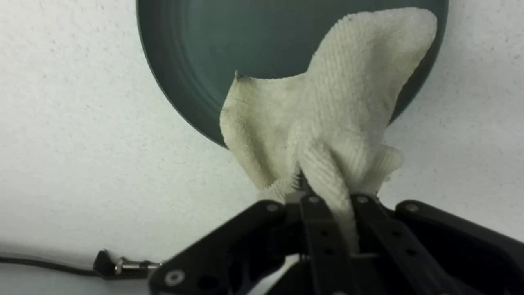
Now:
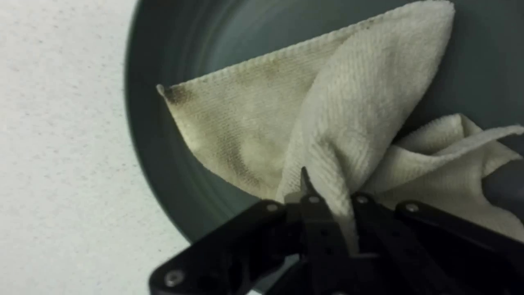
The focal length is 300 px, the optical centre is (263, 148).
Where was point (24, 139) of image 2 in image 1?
[86, 14]
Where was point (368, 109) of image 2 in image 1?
moved
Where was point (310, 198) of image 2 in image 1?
on the gripper
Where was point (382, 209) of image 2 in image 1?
on the gripper
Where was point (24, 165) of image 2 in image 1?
[84, 38]
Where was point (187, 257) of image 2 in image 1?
on the gripper
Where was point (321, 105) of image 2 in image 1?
moved
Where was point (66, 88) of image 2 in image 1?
out of view
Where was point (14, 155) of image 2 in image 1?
[74, 29]
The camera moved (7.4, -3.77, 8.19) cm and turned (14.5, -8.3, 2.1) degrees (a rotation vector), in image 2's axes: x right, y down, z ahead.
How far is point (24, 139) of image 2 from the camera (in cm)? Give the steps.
Match in image 1: (86, 14)
Lens distortion: small
With the camera's turn undone = (86, 14) rotated by (-14.5, 8.3, -2.1) degrees = (147, 108)
Parallax in x = 147 − 24 = 123 px
Pixels from centre = 147 − 263 = -116 px
Depth = (focal length × move right − pixels from centre × move ahead) ÷ parallax = (300 × 7.4 − (-116) × 8.19) ÷ 123 = (2220 − (-950.04)) ÷ 123 = 3170.04 ÷ 123 = 25.8 cm
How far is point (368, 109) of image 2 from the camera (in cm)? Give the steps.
Match in image 1: it moved, so can't triangulate
Depth ≈ 14.4 cm
